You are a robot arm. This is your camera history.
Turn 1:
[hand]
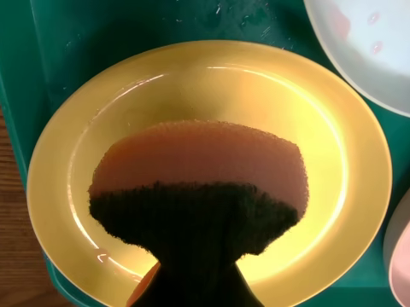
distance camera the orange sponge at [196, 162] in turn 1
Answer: 5.9 cm
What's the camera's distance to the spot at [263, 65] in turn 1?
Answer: 12.3 cm
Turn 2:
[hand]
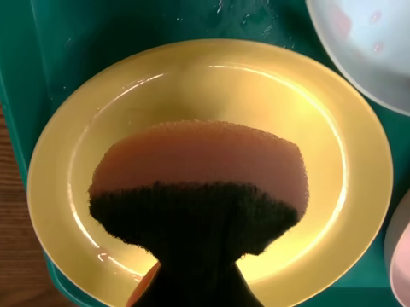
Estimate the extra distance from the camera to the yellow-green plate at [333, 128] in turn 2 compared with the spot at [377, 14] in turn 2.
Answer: 2.5 cm
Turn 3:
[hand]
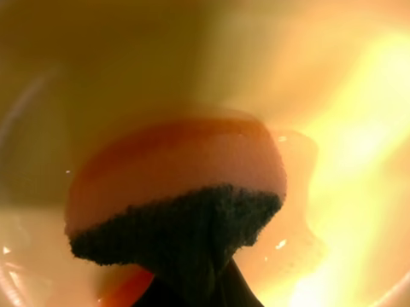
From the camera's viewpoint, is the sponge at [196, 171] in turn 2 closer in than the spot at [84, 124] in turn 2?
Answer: Yep
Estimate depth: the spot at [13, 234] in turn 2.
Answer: 17.3 cm
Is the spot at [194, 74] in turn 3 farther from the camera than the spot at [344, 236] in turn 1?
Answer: Nope
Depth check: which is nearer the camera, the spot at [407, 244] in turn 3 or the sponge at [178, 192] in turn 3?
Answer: The sponge at [178, 192] in turn 3
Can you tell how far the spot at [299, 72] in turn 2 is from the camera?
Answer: 12.1 cm
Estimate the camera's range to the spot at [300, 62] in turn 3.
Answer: 7.0 cm
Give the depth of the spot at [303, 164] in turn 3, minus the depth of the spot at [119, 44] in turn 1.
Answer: -3.5 cm
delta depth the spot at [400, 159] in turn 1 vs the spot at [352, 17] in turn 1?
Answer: 4.1 cm
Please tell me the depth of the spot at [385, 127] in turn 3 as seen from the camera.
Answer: 8.3 cm
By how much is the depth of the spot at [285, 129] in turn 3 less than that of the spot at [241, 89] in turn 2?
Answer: 5.2 cm
